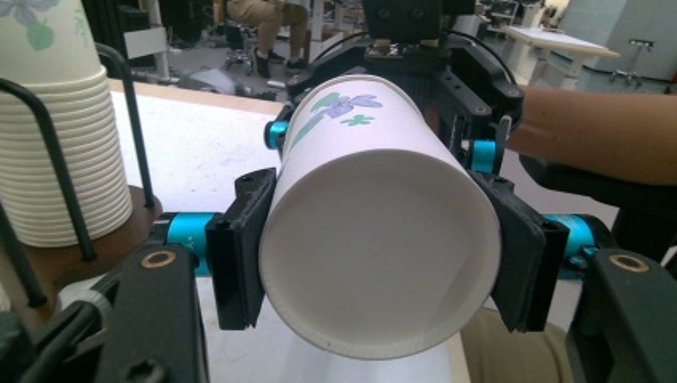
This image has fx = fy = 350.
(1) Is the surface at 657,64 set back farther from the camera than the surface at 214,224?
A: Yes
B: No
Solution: A
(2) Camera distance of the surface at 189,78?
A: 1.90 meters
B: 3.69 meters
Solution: A
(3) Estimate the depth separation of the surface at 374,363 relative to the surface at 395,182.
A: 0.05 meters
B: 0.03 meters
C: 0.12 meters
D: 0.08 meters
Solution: C
